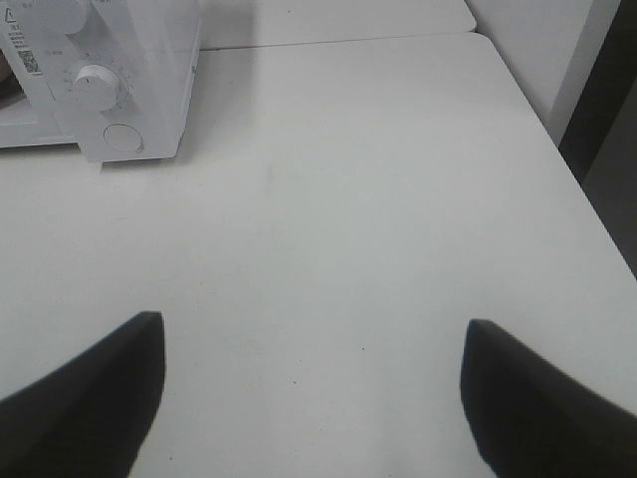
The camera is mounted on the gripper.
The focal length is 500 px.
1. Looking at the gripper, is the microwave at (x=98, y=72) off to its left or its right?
Left
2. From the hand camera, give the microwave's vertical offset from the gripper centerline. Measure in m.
Up: 0.037 meters
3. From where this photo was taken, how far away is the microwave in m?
~0.434 meters
